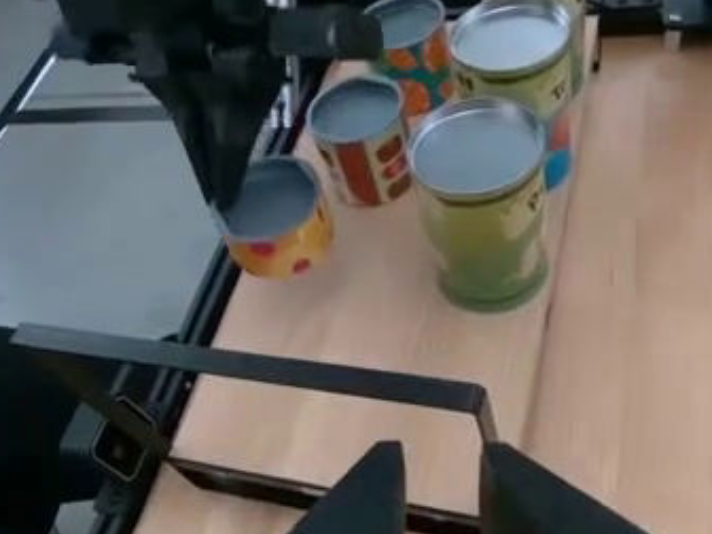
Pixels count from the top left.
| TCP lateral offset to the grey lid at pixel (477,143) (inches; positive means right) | 1.4 |
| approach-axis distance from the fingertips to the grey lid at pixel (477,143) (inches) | 10.1 |
